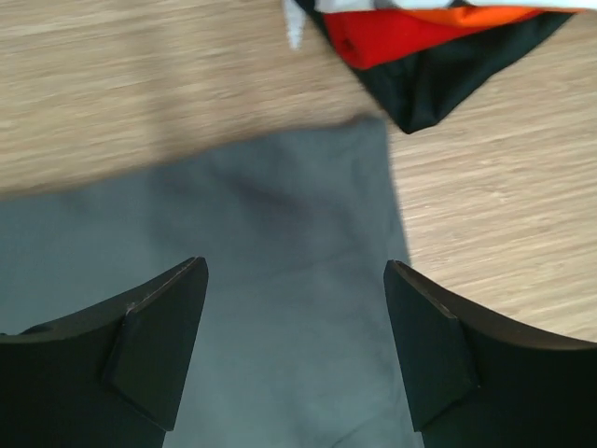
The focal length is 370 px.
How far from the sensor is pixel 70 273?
22.3cm

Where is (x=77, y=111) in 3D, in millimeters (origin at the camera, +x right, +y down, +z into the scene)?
(-128, -64, 208)

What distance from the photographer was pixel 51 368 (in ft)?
0.187

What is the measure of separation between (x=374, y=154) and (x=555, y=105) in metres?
0.131

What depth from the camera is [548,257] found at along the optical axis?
0.269m

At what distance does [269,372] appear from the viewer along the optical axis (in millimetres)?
258

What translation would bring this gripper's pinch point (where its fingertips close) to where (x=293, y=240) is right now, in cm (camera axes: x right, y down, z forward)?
(-0.1, -0.7, 8.9)

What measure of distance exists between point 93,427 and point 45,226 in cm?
18.4

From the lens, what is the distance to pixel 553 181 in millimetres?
256

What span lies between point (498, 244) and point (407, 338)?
18.1cm

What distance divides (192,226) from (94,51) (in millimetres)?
112

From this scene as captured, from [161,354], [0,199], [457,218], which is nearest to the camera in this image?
[161,354]

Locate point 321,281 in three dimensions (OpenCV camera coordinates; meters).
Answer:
(0.014, 0.039, 0.247)

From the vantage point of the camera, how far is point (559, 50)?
236 mm

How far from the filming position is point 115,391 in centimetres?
7.7

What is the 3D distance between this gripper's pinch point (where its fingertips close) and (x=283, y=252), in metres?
0.090

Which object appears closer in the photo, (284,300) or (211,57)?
(211,57)

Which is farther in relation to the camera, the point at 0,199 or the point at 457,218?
the point at 457,218

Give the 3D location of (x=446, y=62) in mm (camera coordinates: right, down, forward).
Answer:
(86, -95, 214)

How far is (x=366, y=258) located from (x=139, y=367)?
18.1 cm

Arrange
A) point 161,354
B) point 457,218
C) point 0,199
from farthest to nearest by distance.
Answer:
point 457,218 → point 0,199 → point 161,354

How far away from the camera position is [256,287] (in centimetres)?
24.2

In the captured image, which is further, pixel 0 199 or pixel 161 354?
pixel 0 199

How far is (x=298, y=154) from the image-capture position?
22.6cm

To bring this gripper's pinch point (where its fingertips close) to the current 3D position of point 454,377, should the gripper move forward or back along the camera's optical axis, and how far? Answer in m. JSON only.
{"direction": "back", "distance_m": 0.068}

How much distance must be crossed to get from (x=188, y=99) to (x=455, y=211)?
188mm

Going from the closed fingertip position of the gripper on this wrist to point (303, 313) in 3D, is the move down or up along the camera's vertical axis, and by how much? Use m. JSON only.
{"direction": "down", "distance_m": 0.043}
